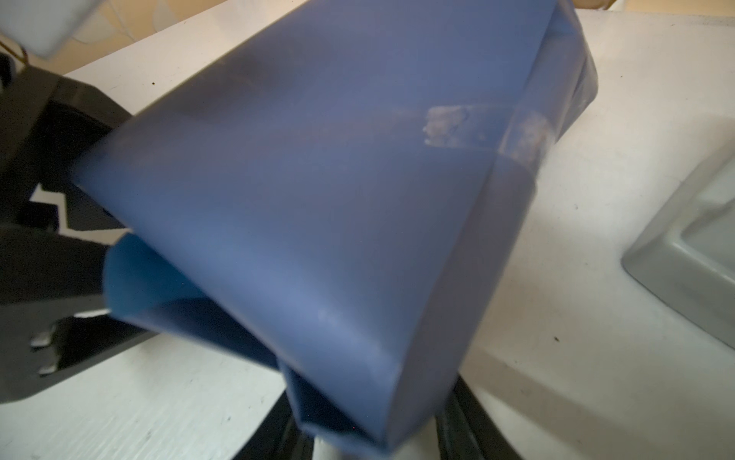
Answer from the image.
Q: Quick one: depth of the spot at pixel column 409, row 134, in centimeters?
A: 7.0 centimeters
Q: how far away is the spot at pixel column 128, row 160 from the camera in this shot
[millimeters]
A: 74 millimeters
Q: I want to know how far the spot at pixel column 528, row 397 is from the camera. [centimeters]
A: 10.0 centimeters
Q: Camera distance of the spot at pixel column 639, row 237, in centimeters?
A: 12.5 centimeters
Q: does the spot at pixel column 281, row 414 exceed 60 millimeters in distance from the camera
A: yes
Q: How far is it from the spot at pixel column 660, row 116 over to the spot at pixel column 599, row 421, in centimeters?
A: 20.0 centimeters
